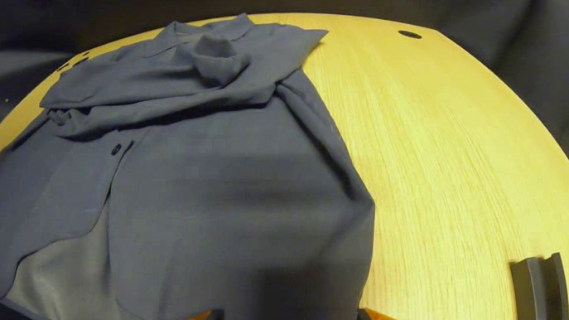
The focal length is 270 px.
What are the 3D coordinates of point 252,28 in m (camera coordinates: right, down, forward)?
(-0.062, -0.309, 0.481)

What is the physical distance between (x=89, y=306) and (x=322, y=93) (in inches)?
12.57

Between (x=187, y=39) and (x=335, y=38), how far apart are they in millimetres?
290

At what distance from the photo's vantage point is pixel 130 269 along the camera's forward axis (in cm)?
14.4

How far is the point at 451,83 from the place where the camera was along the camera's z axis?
0.33 meters

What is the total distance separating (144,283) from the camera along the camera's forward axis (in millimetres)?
137

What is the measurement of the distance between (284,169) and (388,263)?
0.11m

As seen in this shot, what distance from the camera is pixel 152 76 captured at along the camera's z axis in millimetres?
267

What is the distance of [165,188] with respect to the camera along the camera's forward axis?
195 millimetres

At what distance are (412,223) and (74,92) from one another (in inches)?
16.51

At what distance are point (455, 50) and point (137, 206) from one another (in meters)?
0.67

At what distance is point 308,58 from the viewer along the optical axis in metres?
0.37

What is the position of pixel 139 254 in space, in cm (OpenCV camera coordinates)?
(-10.1, 7.0, 15.3)

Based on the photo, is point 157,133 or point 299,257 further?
point 157,133

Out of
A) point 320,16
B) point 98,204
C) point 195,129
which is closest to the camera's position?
point 98,204

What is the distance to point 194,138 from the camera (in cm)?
23.9

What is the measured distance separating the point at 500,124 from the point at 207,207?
1.196 feet

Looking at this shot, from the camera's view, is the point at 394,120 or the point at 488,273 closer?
the point at 488,273

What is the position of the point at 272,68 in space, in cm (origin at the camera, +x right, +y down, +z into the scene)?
(-1.3, -12.5, 30.1)

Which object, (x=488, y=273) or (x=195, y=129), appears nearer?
(x=488, y=273)

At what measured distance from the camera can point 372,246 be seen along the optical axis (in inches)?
6.13

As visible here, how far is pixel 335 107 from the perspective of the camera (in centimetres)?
27.4

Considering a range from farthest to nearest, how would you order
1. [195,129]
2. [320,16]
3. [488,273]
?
[320,16] > [195,129] > [488,273]
